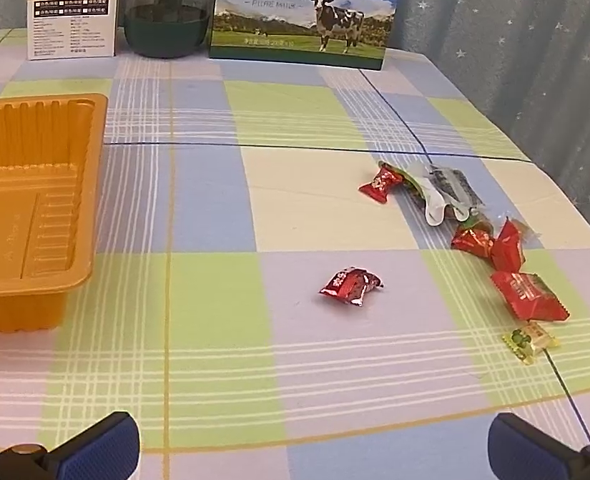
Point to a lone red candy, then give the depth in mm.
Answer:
[352, 286], 402 mm

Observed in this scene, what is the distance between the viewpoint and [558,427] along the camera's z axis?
33.6 cm

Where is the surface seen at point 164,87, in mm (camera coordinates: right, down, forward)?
(-169, -200, 665)

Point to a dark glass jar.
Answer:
[169,1]

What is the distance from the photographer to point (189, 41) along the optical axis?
74.7 cm

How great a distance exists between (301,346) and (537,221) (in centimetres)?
33.8

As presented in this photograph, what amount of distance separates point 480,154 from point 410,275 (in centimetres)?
28.7

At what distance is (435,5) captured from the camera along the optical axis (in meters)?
0.969

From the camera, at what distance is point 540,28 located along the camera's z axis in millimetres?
1078

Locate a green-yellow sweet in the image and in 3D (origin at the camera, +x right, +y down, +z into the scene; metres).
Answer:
[523, 343], at (0.179, 0.079, 0.388)

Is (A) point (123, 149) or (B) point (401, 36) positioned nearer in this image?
(A) point (123, 149)

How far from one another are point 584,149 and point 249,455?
1.291 m

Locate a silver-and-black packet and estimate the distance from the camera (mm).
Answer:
(447, 191), 527 mm

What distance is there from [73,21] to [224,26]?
22.4cm

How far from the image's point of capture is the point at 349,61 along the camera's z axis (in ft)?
2.673

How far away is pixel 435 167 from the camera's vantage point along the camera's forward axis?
0.560 metres

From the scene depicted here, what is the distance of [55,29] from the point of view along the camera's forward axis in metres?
0.681

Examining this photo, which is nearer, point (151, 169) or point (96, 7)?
point (151, 169)

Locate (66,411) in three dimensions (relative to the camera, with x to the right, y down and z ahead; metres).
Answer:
(-0.141, 0.102, 0.295)

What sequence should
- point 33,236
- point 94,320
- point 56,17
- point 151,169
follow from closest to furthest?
point 94,320
point 33,236
point 151,169
point 56,17

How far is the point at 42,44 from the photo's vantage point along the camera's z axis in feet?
2.258
